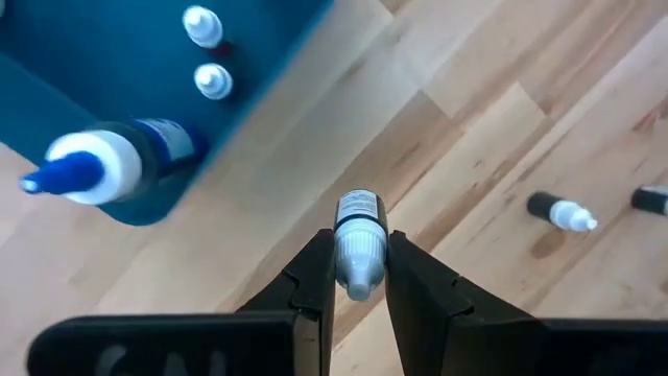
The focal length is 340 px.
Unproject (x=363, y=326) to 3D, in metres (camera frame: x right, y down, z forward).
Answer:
(0.021, 0.103, 0.258)

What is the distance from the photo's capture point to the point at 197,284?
0.238 m

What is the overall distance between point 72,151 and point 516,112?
0.250 metres

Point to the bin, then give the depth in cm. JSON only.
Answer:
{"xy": [124, 63], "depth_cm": 20.3}

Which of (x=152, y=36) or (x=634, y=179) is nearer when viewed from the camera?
(x=152, y=36)

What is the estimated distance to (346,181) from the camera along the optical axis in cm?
23.2

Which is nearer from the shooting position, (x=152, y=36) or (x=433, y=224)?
(x=152, y=36)

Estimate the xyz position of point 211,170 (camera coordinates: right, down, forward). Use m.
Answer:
(-0.083, -0.014, 0.223)

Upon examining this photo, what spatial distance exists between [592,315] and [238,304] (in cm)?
28.4

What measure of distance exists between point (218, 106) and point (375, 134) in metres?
0.103

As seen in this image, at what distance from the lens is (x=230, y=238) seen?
0.767 ft

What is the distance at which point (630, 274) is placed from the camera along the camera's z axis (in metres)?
0.270

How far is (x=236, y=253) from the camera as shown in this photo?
236mm

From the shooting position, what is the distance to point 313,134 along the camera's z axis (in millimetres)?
224

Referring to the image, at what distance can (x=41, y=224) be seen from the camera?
0.721 ft

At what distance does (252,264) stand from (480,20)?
0.225m

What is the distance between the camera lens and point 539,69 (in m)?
0.229

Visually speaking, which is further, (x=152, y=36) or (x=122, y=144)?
(x=152, y=36)
